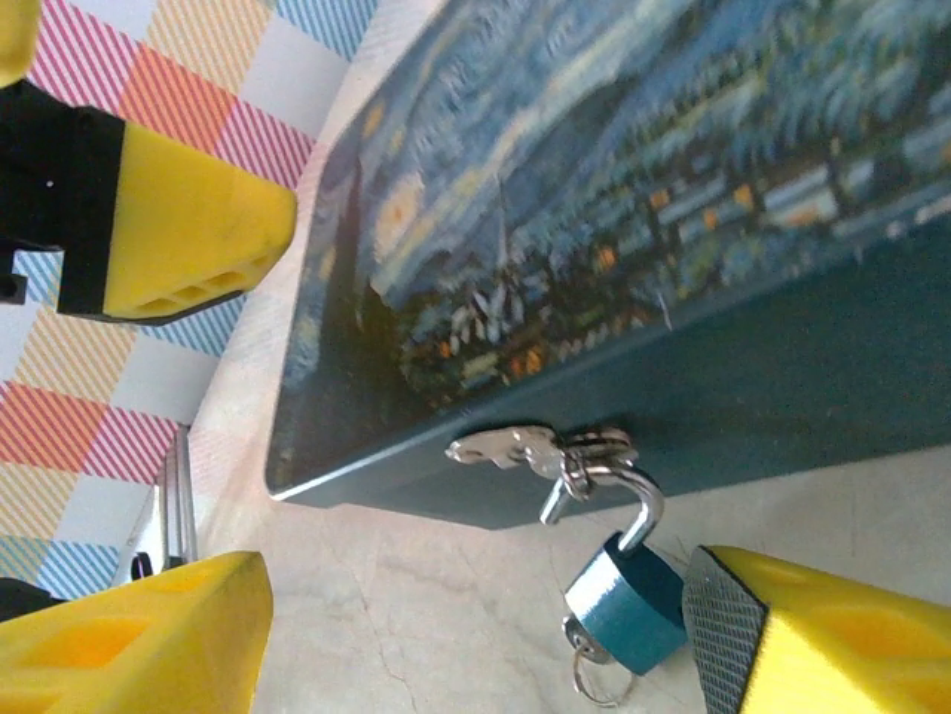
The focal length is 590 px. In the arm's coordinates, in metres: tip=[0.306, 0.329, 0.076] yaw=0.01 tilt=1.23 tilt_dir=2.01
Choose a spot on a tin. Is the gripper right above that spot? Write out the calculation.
Tin: at (624, 195)
Spot straight below the gripper: (653, 610)
Offset right in the image: about 0.045 m (measured in the arm's xy plane; from this camera angle, the point appears left of the landing spot)
Offset up in the image: about 0.041 m
Image right, in the arm's axes = (cos(yaw), sin(yaw)) = (cos(0.01), sin(0.01)) = (1.000, 0.010)
Image up, in the arm's axes = (-sin(yaw), cos(yaw)) = (-0.010, 1.000)
Move = offset right * image right + offset up * image up = 0.045 * (1.000, 0.010) + 0.041 * (-0.010, 1.000) = (0.045, 0.041) m
Goal = tip + move = (0.306, 0.329) + (0.045, 0.041) = (0.351, 0.370) m
Distance to move = sqrt(0.045^2 + 0.041^2) = 0.061 m
Lined up (within 0.02 m)? 0.061 >= 0.02, so no
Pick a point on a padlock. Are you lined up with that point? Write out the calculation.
Padlock: at (624, 607)
Spot straight below the gripper: (653, 610)
Offset right in the image: about -0.006 m
Offset up in the image: about 0.001 m
Image right, in the arm's axes = (cos(yaw), sin(yaw)) = (cos(0.01), sin(0.01)) = (1.000, 0.010)
Image up, in the arm's axes = (-sin(yaw), cos(yaw)) = (-0.010, 1.000)
Move = offset right * image right + offset up * image up = -0.006 * (1.000, 0.010) + 0.001 * (-0.010, 1.000) = (-0.006, 0.001) m
Goal = tip + move = (0.306, 0.329) + (-0.006, 0.001) = (0.300, 0.330) m
Distance to move = sqrt((-0.006)^2 + 0.001^2) = 0.006 m
Lined up (within 0.02 m)? 0.006 < 0.02, so yes
